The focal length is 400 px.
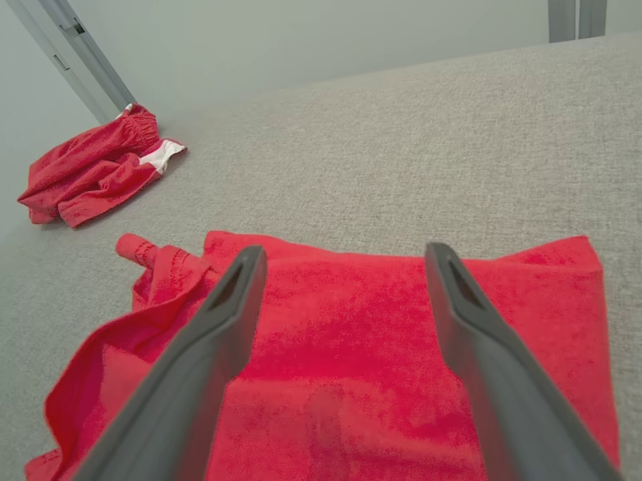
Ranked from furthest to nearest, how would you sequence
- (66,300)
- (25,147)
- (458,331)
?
1. (25,147)
2. (66,300)
3. (458,331)

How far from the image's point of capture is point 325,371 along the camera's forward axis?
0.15 m

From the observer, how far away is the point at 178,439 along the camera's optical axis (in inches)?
2.50

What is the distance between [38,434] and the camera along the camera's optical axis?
9.45 inches

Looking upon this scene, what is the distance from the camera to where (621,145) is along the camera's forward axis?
0.21 meters

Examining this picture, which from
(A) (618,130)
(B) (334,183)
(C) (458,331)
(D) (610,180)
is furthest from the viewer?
(B) (334,183)

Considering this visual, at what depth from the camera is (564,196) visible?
0.20 meters

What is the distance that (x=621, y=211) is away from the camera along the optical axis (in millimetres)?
180

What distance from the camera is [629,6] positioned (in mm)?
510

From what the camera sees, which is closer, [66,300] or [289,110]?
[66,300]

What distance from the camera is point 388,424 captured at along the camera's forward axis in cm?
13.5

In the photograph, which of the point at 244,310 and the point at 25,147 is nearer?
the point at 244,310

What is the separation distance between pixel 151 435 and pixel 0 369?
1.043 ft

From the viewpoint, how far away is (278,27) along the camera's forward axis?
0.74 meters

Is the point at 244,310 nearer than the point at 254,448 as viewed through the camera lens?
Yes

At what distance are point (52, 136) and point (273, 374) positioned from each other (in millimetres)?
935

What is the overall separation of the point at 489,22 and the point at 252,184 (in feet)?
1.68

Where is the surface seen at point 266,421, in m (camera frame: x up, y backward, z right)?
(-0.063, -0.144, -0.019)

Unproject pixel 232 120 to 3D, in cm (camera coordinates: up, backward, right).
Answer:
(13.5, -45.2, -9.9)

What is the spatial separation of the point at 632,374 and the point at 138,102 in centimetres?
115.2

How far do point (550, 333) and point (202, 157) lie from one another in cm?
34.2

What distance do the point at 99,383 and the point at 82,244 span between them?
0.738ft

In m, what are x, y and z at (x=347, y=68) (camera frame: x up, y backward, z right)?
(0.324, -0.748, 0.050)
